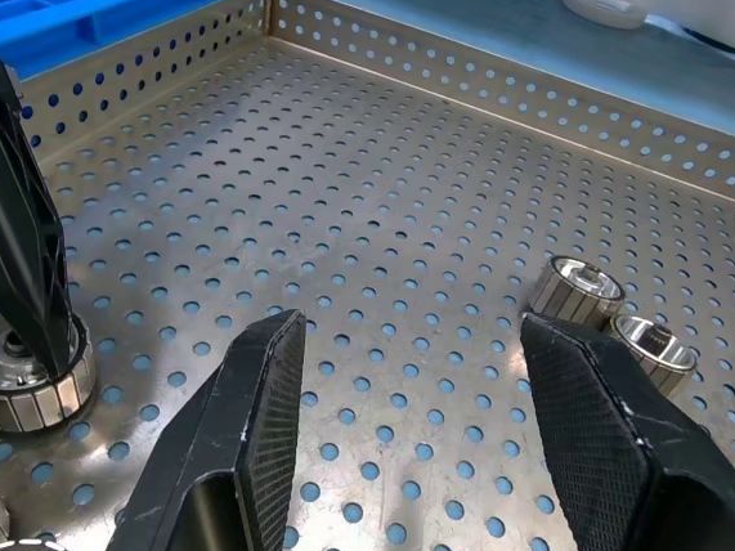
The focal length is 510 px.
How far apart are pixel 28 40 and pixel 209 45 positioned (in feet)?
0.438

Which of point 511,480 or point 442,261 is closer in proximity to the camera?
point 511,480

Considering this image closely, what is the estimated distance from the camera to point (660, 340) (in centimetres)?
20.7

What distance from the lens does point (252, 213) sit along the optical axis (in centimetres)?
25.0

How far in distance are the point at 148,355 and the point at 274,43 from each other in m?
0.296

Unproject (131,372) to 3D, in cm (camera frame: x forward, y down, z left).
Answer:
(17.7, 3.4, 8.3)

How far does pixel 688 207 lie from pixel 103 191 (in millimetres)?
358

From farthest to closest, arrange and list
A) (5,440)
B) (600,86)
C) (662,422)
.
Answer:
(600,86) → (5,440) → (662,422)

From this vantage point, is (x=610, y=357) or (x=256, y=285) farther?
(x=256, y=285)

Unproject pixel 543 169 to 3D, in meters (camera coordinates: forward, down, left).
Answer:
(0.341, -0.070, -0.116)

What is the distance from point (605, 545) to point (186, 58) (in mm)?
335

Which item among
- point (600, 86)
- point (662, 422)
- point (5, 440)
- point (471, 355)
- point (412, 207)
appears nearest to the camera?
point (662, 422)

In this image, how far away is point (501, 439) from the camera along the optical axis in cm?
18.7

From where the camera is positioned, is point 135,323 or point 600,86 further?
point 600,86

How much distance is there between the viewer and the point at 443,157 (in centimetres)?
32.1

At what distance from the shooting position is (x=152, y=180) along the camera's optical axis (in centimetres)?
25.3

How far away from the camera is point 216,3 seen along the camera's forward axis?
0.324 meters

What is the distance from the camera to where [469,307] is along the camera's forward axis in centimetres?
23.4

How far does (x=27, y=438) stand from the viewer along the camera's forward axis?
0.511ft

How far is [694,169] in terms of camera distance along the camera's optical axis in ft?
1.198

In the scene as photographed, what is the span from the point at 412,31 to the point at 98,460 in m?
0.330

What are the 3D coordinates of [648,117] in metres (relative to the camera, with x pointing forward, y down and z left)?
(0.354, -0.108, -0.192)

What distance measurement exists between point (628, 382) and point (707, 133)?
0.354 meters
